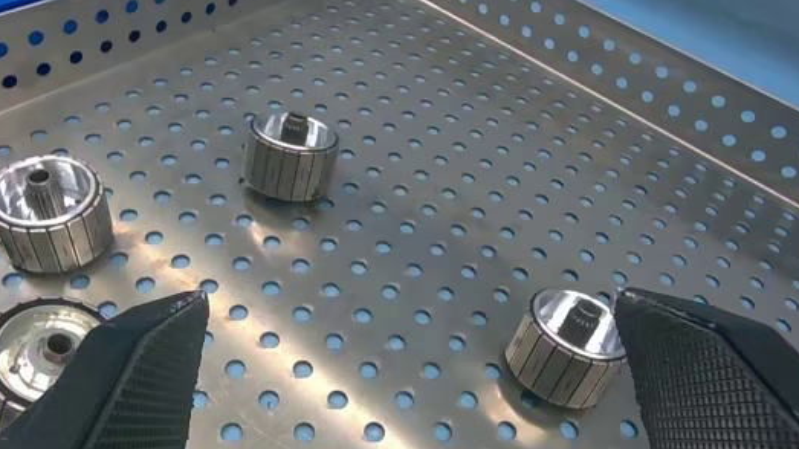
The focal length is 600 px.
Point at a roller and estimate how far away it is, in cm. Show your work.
Location: (564, 344)
Edge pixels: (542, 400), (593, 298)
Span in the image = sqrt((593 - 542)**2 + (400 - 298)**2) = 114 px
True span ~ 4.0 cm
Distance from the camera = focal length * true span / span in the image = 600 * 4.0 / 114 = 21.1 cm
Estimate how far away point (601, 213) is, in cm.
29.2
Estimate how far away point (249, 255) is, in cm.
23.8
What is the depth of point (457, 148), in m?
0.309
